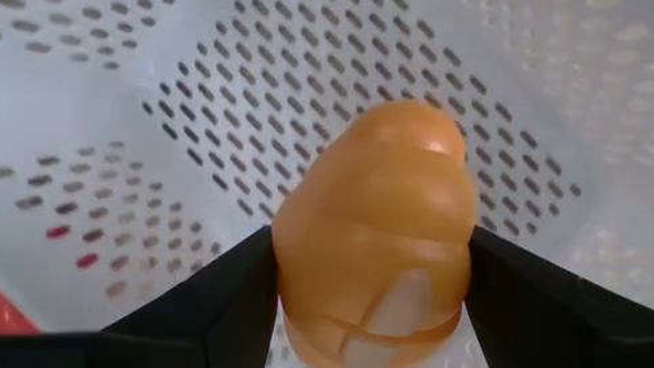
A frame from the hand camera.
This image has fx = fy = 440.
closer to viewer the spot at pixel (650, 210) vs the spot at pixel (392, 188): spot at pixel (392, 188)
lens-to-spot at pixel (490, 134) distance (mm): 166
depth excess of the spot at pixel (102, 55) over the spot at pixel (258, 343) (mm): 67
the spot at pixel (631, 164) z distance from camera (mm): 145
